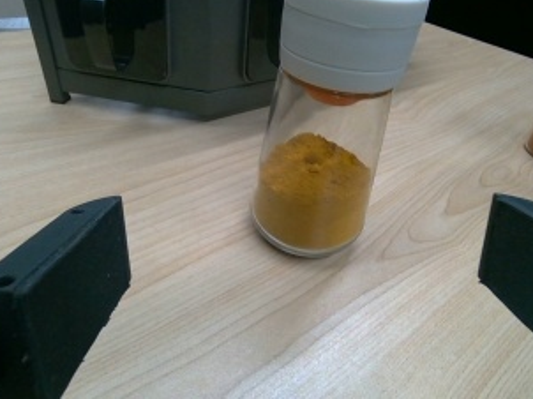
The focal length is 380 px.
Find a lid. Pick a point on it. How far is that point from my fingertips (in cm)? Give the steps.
Where the fingertips would meet: at (298, 209), depth: about 11.2 cm
Lid: at (352, 18), depth: about 13.6 cm
Forward = object depth - fingertip depth = 13.6 - 11.2 = 2.4 cm
Right of the fingertips: about 2.2 cm
Down from the fingertips: about -6.7 cm
Straight-line distance = sqrt(forward^2 + right^2 + down^2) = sqrt(2.4^2 + 2.2^2 + (-6.7)^2) = 7.4 cm
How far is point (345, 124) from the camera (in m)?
0.166
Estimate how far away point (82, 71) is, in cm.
30.4
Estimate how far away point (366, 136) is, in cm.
17.3
